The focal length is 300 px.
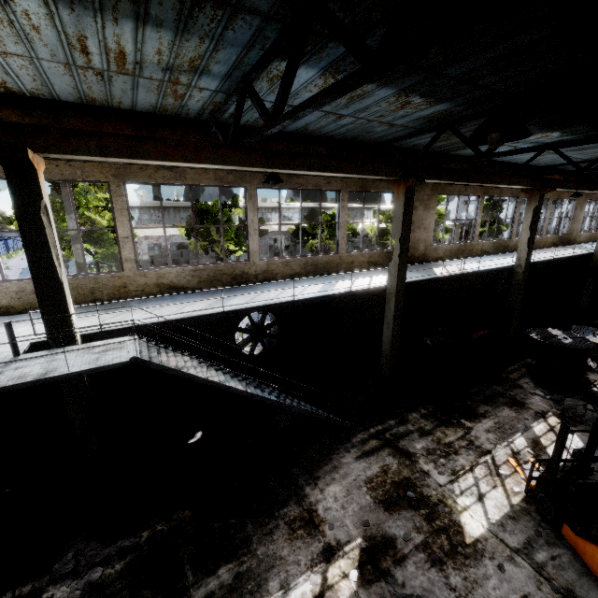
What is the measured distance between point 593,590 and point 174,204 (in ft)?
185

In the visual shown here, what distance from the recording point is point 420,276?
12.3 meters

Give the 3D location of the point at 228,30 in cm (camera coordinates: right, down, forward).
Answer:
(-115, -439, 489)

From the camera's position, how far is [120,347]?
6.25 metres

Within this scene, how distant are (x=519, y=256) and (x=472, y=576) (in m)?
14.5

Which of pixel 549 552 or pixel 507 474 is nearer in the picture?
pixel 549 552

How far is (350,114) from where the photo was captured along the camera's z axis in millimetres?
8977

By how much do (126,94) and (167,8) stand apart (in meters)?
3.84

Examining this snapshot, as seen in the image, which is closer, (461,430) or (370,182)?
(461,430)

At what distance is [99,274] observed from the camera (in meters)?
8.98

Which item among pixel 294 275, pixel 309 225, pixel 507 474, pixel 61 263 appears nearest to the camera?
pixel 61 263

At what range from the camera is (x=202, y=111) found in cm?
856

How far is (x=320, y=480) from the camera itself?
25.7 feet

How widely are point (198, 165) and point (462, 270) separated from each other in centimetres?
1250

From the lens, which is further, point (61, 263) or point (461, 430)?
point (461, 430)

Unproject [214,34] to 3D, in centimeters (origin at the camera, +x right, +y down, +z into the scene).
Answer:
(-141, -442, 498)

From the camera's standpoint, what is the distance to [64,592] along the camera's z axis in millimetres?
5543

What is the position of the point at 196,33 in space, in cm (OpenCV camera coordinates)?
(-169, -440, 495)

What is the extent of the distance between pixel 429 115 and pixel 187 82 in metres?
7.00

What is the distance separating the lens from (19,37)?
5004 millimetres

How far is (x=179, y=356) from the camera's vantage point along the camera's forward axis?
710 centimetres

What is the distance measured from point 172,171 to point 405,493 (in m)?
11.1

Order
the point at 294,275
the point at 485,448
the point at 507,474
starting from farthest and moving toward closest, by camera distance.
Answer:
1. the point at 294,275
2. the point at 485,448
3. the point at 507,474
